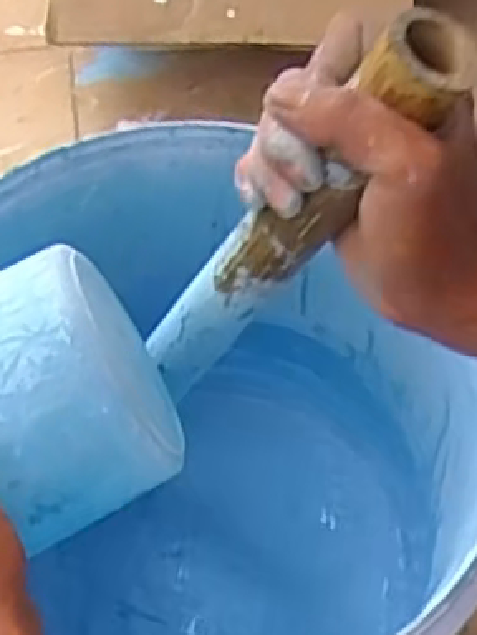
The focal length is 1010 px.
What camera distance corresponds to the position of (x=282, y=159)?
382 millimetres

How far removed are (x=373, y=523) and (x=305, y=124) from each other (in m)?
0.41

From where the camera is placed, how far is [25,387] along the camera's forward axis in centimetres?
38.4

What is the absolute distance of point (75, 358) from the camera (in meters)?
0.39

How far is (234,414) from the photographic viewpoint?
0.74 m

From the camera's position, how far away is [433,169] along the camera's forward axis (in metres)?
0.34

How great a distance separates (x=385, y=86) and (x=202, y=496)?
0.42m

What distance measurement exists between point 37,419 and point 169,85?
0.73m

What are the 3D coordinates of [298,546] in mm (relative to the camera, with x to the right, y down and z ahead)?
(41, 156, 695)

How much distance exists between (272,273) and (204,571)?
1.024 feet

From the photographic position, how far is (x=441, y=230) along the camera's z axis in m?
0.36

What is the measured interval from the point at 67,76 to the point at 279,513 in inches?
22.75

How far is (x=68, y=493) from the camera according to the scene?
0.40m

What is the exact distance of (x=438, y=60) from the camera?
359 millimetres

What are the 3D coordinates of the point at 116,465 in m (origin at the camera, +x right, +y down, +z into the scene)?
(-0.049, 0.059, 0.402)

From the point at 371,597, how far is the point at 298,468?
102 millimetres

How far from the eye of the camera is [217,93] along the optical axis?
1068 millimetres

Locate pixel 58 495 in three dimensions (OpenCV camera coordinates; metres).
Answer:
(-0.072, 0.071, 0.398)
